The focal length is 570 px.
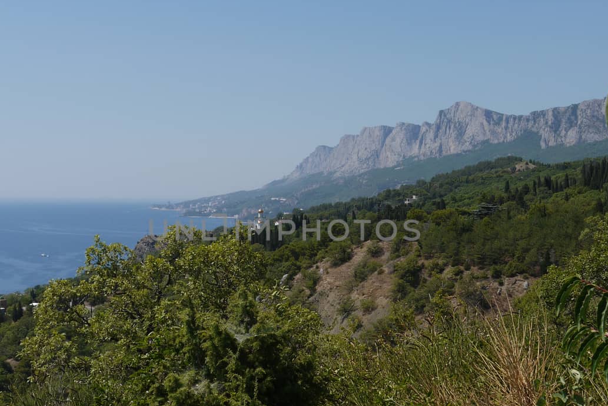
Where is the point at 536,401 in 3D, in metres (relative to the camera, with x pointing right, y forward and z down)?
(1.54, 3.76, 1.32)

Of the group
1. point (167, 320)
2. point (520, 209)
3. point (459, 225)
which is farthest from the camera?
point (520, 209)

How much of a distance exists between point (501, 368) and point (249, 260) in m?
10.3

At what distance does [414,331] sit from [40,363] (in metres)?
9.72

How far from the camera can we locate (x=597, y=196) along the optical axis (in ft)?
195

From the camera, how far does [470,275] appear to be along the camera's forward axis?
4520cm

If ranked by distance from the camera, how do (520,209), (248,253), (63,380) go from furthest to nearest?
(520,209), (248,253), (63,380)

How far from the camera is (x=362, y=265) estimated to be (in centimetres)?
5363

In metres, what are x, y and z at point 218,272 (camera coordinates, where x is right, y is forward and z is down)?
(-2.06, 13.47, 1.67)

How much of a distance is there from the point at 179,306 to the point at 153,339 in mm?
1474

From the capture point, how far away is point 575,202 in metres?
57.1

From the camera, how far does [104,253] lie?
46.0 feet

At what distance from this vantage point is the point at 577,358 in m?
2.18

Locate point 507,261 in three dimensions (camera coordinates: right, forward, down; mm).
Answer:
(16736, 47256, 4878)

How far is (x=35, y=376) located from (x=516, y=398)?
9993mm

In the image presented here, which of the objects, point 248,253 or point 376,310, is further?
point 376,310

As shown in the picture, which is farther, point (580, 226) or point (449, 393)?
point (580, 226)

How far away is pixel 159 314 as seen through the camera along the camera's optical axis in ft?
34.3

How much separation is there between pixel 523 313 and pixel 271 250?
59.3 m

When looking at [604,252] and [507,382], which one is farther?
[604,252]

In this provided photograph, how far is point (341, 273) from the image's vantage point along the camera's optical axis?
2139 inches

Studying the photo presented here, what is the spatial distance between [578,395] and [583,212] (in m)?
52.4

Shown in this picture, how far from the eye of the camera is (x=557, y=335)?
569 cm
